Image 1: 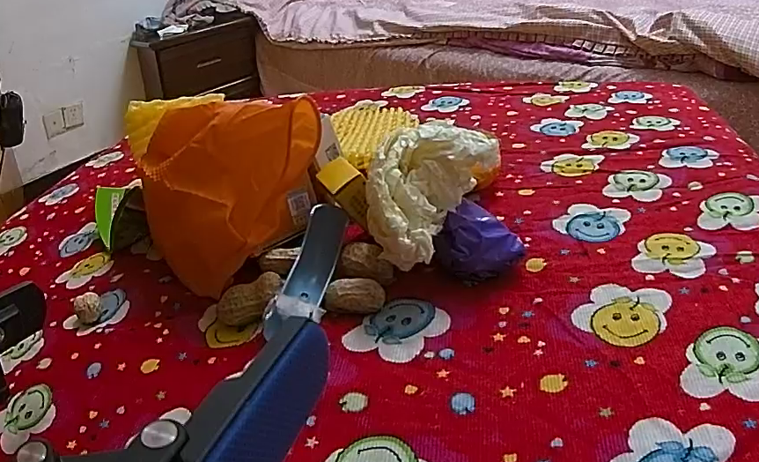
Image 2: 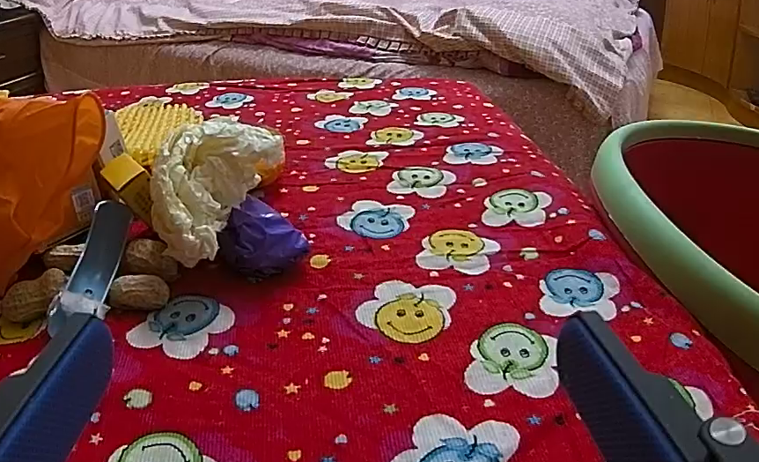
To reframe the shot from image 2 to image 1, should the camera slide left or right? Left.
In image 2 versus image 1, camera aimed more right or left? Right.
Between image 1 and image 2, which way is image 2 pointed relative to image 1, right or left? Right.
